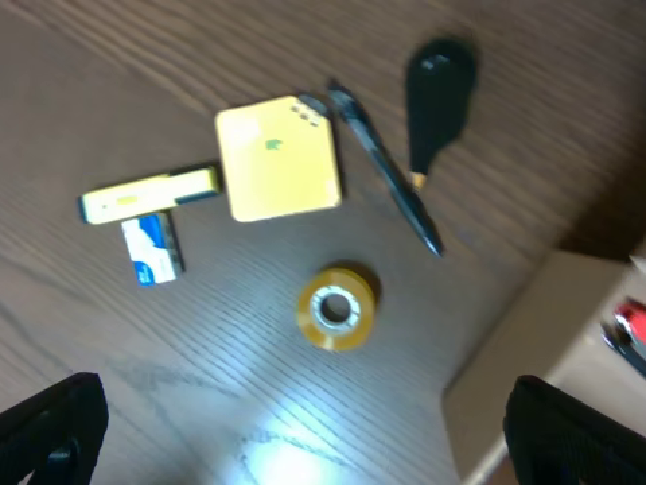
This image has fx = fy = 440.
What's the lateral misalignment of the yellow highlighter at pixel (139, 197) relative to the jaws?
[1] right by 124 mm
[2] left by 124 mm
2
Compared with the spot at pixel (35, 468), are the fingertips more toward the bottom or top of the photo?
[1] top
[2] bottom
1
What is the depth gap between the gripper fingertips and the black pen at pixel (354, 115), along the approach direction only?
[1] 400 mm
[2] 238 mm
2
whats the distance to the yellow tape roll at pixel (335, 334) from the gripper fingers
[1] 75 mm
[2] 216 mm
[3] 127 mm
2
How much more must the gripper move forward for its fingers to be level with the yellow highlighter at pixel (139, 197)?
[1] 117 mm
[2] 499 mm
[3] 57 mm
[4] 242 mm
4
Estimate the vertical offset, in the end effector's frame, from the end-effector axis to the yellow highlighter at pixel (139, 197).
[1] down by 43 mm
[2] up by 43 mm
1
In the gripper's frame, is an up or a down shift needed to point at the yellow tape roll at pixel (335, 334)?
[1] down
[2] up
1
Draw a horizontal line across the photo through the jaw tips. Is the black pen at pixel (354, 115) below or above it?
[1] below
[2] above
2
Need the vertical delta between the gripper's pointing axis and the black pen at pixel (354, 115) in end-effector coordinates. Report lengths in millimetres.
up by 19 mm
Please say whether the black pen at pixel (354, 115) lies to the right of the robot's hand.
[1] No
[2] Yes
2
